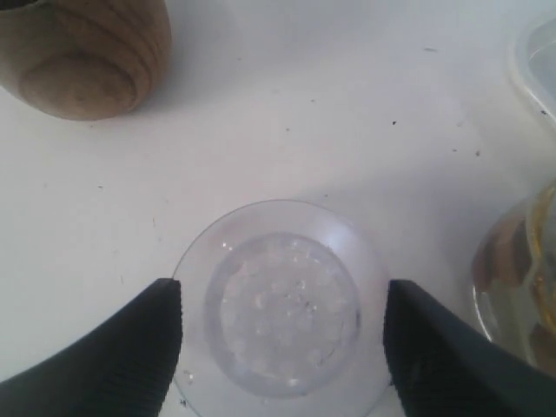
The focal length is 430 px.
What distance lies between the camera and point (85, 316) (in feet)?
0.581

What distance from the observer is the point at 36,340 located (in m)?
0.174

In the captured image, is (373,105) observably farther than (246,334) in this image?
Yes

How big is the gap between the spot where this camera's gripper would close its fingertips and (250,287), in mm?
56

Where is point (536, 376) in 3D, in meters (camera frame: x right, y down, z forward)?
(0.043, 0.031, 0.072)

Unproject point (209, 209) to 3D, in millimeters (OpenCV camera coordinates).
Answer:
(-30, 9, 190)

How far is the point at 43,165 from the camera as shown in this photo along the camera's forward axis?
0.199m

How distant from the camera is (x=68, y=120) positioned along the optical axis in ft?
0.675

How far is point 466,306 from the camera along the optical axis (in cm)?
17.1

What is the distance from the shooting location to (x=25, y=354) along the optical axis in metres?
0.173

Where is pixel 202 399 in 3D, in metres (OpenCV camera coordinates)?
(-0.028, 0.080, 0.165)

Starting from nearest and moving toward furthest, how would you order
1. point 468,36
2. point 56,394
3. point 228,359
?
point 56,394 → point 228,359 → point 468,36

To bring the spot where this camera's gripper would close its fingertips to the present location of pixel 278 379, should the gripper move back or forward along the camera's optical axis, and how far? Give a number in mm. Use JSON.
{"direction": "forward", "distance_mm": 44}

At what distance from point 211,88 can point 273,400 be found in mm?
141

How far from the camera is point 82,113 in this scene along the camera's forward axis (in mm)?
179

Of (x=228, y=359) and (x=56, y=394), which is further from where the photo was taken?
(x=228, y=359)

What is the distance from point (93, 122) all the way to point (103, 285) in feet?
0.254

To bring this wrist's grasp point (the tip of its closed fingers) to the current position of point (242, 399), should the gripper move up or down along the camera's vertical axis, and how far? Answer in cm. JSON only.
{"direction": "down", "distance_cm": 4.7}

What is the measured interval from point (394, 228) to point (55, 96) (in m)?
0.145

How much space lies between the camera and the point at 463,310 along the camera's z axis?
17.0 centimetres

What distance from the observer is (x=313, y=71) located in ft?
0.691

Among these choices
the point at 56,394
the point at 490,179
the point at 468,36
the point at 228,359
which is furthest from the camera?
the point at 468,36

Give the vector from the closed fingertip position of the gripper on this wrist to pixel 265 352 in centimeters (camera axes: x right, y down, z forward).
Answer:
(-0.6, 3.1, 4.6)

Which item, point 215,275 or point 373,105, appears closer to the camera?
point 215,275

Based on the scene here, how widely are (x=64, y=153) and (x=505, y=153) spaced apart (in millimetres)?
201

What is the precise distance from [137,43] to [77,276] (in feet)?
0.326

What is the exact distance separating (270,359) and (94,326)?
7.3 centimetres
